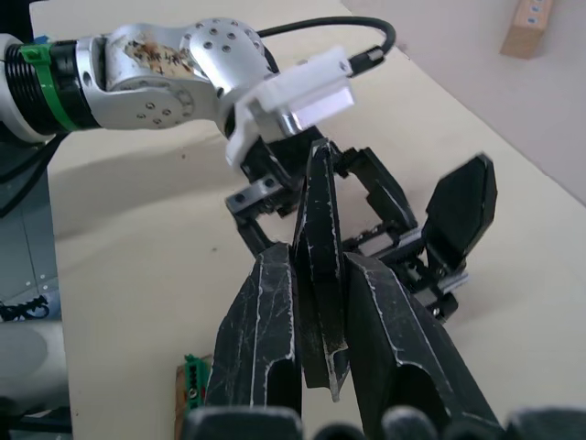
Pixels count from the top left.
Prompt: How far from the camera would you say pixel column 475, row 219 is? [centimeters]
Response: ~14.4 cm

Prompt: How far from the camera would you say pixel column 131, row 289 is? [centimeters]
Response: ~25.5 cm

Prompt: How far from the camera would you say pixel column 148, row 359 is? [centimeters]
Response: ~22.6 cm

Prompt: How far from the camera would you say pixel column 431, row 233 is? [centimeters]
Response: ~17.5 cm

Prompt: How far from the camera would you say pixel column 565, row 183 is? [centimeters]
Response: ~28.8 cm

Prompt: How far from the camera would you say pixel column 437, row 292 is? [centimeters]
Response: ~17.3 cm

